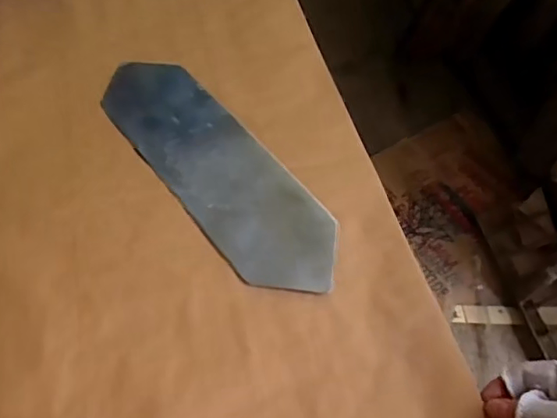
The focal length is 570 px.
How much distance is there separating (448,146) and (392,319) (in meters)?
0.844

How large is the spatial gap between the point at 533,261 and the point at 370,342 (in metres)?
0.700

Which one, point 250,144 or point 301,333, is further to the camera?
point 250,144

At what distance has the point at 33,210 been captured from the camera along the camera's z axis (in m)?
0.498

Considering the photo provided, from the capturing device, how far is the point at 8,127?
0.555m

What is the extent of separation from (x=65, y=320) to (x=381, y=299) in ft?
0.820

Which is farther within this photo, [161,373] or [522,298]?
[522,298]

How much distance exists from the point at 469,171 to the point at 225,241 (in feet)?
2.699

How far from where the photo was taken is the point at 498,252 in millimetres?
1040

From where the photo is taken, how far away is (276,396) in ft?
1.346

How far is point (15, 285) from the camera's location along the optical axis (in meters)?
0.456

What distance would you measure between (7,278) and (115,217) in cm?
9.8

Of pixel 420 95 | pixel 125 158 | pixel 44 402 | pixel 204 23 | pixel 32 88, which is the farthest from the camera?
pixel 420 95

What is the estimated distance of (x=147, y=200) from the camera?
508mm

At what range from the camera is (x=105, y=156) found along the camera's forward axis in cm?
53.7

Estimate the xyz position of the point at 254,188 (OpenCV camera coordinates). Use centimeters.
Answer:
(-2.1, -1.9, 50.9)

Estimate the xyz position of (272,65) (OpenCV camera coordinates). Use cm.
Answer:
(-0.6, -15.7, 62.0)

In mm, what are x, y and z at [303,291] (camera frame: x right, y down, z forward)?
(20, 66, 456)

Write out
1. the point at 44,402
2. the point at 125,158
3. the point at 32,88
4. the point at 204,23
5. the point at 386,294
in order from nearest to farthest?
the point at 44,402
the point at 386,294
the point at 125,158
the point at 32,88
the point at 204,23

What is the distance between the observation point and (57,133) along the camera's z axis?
55.2 cm

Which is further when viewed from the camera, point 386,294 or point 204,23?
point 204,23

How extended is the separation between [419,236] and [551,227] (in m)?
0.240

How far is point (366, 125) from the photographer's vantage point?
132.1cm
